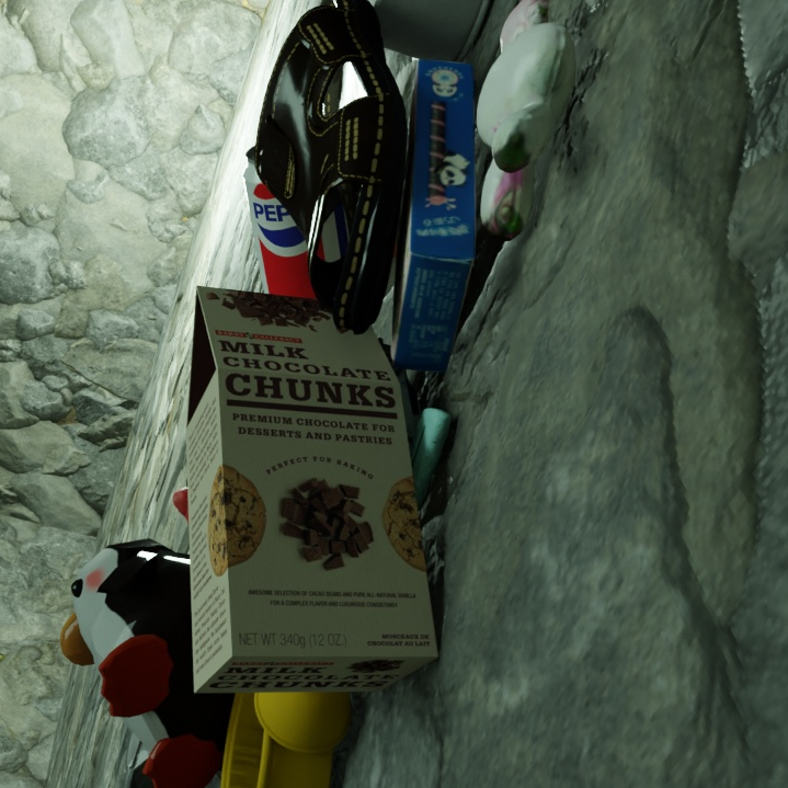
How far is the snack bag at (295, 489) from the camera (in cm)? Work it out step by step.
Edge pixels: (300, 299), (315, 692)
Actual size ≈ 19.6 cm
Apparent size = √((315 − 300)² + (692 − 299)²) = 393 px
Focal length ≈ 1010 px
Depth = focal length × actual size ÷ apparent size = 1010 × 19.6 ÷ 393 = 50.4 cm
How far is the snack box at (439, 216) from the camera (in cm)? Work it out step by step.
Edge pixels: (453, 62), (425, 372)
Actual size ≈ 16.7 cm
Apparent size = √((453 − 425)² + (372 − 62)²) = 311 px
Depth = focal length × actual size ÷ apparent size = 1010 × 16.7 ÷ 311 = 54.2 cm
